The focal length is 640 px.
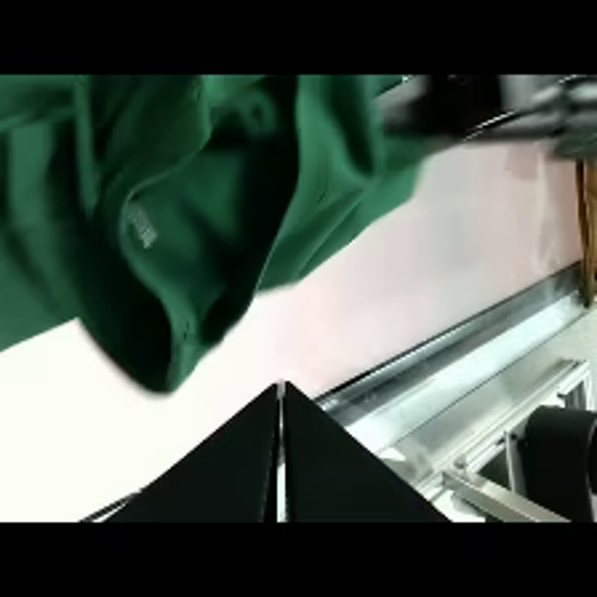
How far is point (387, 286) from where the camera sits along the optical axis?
57.9 cm

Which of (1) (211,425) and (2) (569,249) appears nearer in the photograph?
(1) (211,425)

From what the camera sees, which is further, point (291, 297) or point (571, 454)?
point (571, 454)

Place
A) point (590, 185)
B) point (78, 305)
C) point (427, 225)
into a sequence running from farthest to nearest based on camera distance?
point (590, 185)
point (427, 225)
point (78, 305)

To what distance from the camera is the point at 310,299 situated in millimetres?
510

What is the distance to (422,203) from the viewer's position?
61.1cm

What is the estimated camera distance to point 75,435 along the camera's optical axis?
0.38m

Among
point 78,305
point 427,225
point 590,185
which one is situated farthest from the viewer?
point 590,185

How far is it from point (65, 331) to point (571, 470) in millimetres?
558

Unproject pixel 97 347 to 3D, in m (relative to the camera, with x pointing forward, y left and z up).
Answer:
(0.385, 0.109, -0.023)

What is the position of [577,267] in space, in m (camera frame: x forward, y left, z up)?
(0.862, -0.403, 0.056)

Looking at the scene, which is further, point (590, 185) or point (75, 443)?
point (590, 185)

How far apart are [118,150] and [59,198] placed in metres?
0.04

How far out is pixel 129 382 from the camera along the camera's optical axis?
40.3 cm

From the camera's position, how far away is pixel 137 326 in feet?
1.30

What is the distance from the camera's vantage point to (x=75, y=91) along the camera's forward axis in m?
0.35

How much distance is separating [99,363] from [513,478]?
1.686 ft

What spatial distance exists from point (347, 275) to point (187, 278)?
0.599ft

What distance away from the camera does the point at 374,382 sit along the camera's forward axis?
1.881 ft

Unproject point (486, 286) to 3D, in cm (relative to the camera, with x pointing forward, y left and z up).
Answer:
(70.1, -22.8, 2.5)

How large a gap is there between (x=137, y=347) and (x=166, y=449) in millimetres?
74

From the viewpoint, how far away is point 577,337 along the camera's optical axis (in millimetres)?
874

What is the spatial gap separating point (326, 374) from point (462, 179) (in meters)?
0.27
